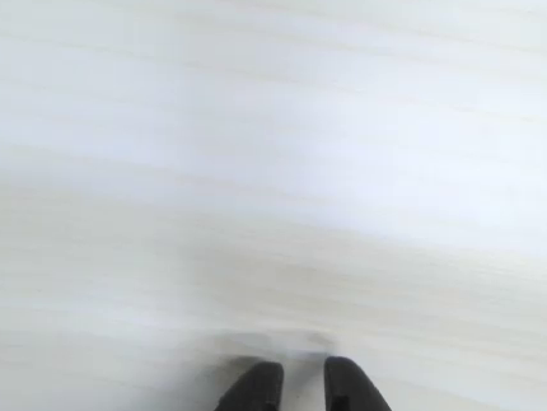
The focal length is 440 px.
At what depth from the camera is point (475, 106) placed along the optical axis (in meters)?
0.131

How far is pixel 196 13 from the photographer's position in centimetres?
12.5

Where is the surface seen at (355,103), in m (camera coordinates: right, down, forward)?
(0.023, -0.028, 0.128)

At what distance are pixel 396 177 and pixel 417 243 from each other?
0.064 ft

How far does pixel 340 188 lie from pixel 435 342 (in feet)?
0.168

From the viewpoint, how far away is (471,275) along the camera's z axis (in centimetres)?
12.8

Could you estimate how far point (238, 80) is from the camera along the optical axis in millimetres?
125

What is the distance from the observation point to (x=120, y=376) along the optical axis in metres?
0.117

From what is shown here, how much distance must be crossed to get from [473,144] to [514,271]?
0.038 metres

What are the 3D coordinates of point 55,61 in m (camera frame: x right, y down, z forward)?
(-0.060, -0.039, 0.120)

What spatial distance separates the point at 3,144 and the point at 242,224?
69mm

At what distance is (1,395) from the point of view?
0.372 ft

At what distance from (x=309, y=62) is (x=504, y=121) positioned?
0.057m

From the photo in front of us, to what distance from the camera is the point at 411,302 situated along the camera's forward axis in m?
0.127

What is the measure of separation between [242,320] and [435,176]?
0.222ft

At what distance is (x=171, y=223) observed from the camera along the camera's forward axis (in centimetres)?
12.1

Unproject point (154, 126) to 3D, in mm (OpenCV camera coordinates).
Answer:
(-33, -22, 122)

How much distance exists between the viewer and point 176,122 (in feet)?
0.402
